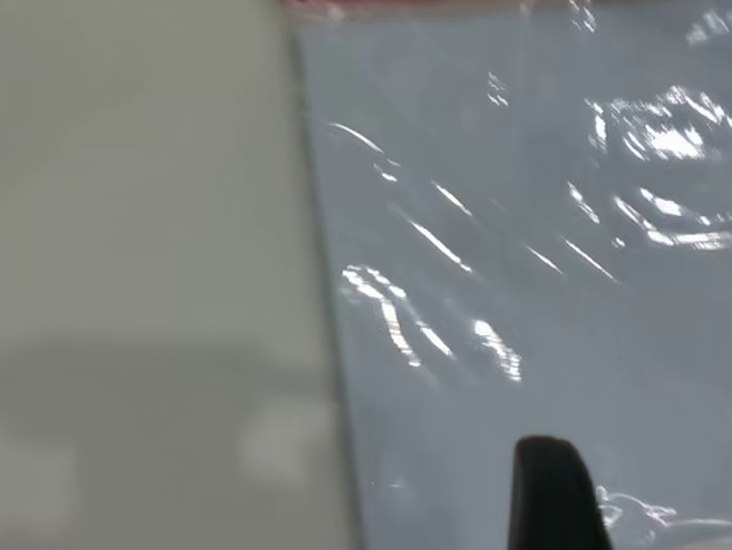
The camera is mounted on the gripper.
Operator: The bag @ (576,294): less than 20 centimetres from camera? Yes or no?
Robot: no
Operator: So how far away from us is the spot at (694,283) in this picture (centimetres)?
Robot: Estimated at 38.4 centimetres.
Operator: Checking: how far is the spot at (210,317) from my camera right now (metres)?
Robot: Estimated at 0.344 metres.
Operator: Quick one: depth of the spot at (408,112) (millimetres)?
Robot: It's about 373 millimetres away.
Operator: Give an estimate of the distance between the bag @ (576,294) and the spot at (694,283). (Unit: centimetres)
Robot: Just about 5.2 centimetres.
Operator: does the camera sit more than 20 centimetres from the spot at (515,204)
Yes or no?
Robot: yes
